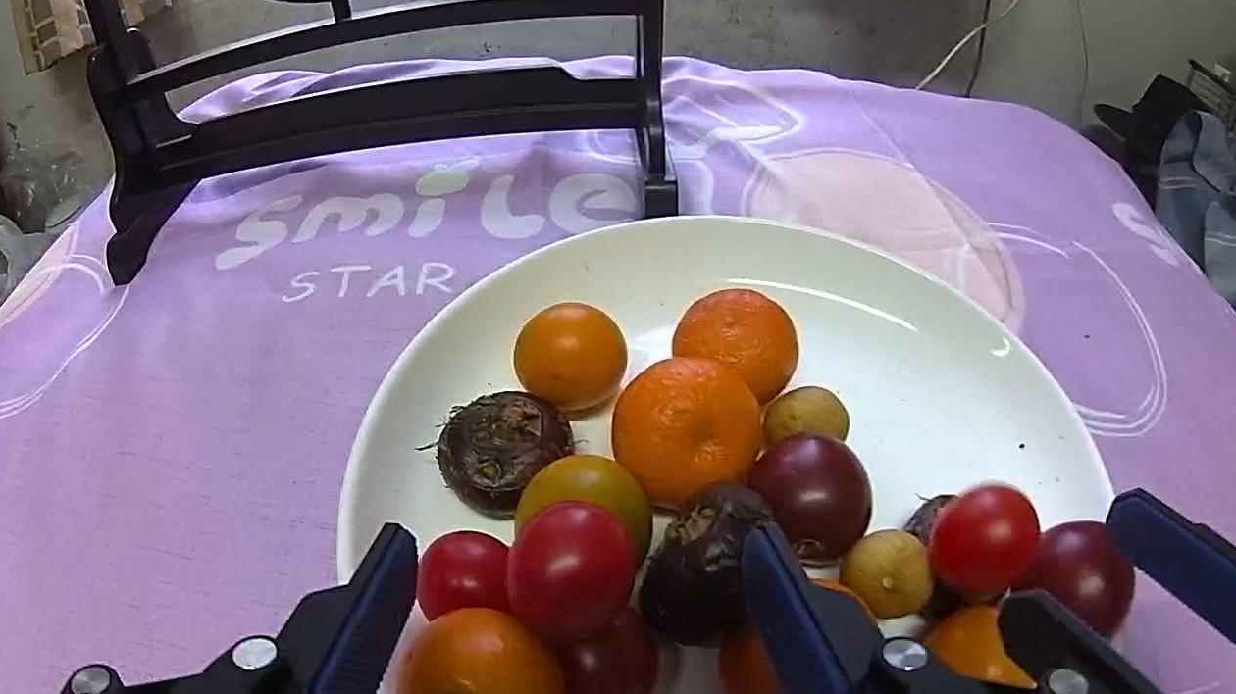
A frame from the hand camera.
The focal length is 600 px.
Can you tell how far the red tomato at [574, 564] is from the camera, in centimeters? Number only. 12.0
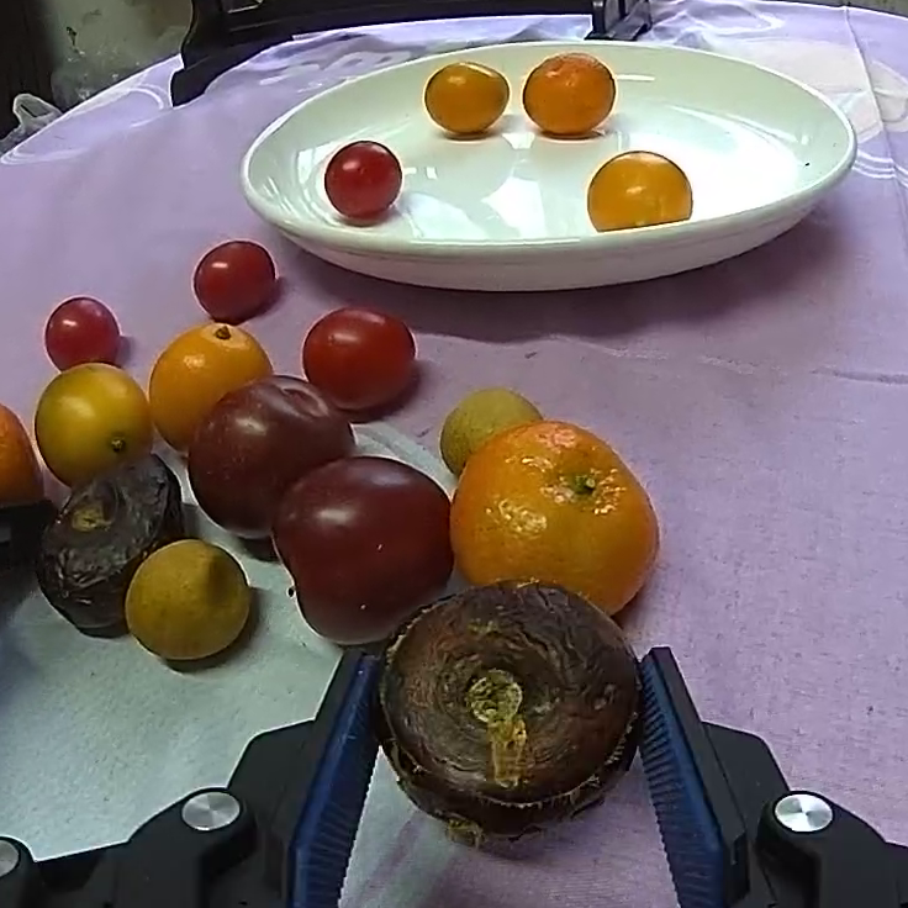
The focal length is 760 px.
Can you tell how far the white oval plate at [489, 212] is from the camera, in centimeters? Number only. 28.6
